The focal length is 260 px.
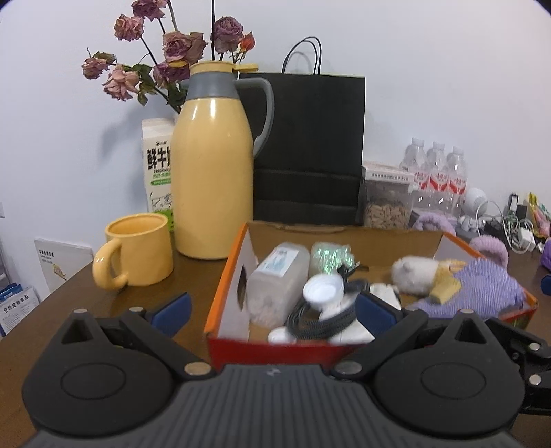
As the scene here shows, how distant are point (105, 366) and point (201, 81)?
1.287 feet

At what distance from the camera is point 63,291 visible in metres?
0.274

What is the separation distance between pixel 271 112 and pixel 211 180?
13.5 cm

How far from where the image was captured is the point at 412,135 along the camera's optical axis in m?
0.540

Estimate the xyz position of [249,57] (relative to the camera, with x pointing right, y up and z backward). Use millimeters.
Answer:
(-58, 412, -512)

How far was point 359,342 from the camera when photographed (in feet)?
0.481

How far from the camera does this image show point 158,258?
1.061 ft

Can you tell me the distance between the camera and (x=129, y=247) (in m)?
0.291

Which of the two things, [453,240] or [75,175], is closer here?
[453,240]

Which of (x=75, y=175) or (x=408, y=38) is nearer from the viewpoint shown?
(x=408, y=38)

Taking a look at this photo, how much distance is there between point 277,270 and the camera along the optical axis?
24.8cm

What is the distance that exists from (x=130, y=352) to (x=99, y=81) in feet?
2.783

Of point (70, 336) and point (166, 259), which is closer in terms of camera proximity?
point (70, 336)

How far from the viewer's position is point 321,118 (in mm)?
457

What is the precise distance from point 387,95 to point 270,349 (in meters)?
0.606

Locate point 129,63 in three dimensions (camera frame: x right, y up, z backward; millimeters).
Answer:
(-408, 470, -527)

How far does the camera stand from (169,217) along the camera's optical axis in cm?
48.8

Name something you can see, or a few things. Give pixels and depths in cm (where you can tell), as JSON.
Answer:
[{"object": "black cable", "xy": [321, 325]}, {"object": "yellow thermos jug", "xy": [212, 165], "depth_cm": 35.7}, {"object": "white cap", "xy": [322, 291], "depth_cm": 24.5}, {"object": "clear plastic bottle", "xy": [276, 276]}, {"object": "purple cloth", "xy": [482, 293], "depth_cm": 17.8}, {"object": "white plush", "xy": [413, 276], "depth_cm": 29.4}]
